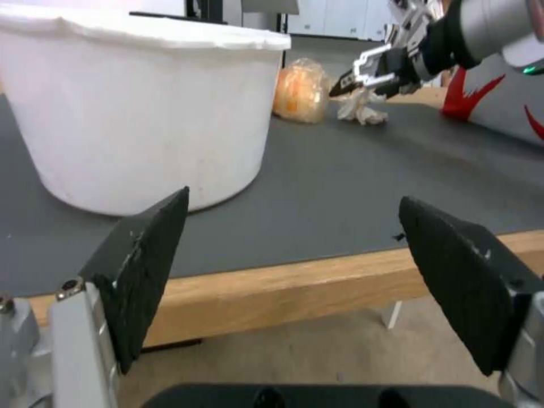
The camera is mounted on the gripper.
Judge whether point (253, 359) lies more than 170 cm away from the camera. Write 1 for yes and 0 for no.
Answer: 0
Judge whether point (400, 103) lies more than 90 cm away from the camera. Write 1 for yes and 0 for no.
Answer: 0
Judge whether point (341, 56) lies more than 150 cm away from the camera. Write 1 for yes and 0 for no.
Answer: 1
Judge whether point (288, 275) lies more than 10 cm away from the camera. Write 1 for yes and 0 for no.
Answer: 1
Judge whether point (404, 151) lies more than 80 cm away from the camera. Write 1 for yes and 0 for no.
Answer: 0
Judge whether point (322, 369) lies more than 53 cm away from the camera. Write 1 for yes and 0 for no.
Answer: 1
